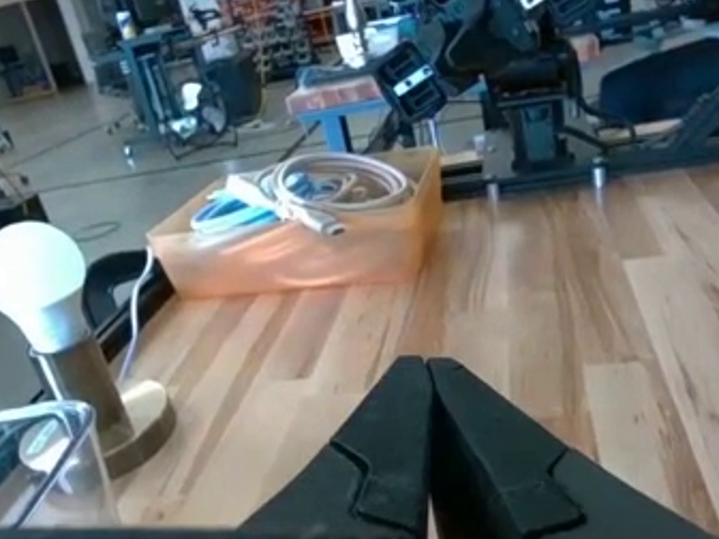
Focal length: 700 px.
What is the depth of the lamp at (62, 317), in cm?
42.3
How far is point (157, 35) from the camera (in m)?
4.474
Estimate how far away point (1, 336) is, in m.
2.953
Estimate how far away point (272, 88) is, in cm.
489.4
